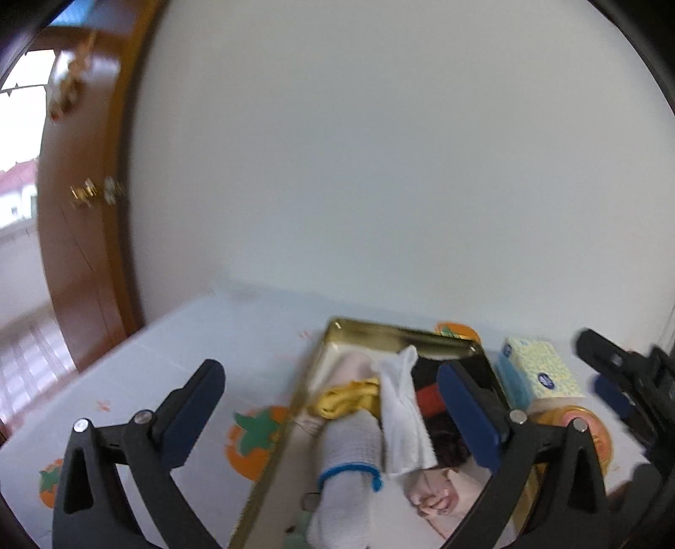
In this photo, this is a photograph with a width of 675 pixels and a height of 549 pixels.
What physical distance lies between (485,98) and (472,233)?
0.794 feet

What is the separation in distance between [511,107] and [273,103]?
0.421m

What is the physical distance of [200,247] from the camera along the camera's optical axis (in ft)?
1.723

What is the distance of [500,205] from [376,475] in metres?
0.417

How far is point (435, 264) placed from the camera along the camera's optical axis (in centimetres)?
41.2

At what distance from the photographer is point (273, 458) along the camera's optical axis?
0.148 meters

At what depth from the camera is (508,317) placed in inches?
15.93

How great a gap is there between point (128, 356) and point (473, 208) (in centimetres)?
55.5

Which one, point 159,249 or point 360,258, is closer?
point 360,258

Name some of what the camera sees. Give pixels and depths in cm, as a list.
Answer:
- white cloth (401, 414): 17.4 cm
- tablecloth (169, 359): 27.1 cm
- tissue pack (536, 374): 21.5 cm
- gold tray (405, 336): 31.3 cm

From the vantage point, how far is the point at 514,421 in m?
0.057

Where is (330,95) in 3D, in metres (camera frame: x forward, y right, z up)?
(0.349, 0.001, 0.331)

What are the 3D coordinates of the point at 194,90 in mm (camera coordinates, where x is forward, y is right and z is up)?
(390, -305, 449)

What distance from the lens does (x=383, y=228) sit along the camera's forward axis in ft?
1.360

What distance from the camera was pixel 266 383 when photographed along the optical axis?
0.867 feet

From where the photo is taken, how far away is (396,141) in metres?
0.355

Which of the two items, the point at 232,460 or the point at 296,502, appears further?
the point at 232,460

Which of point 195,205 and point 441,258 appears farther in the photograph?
point 195,205
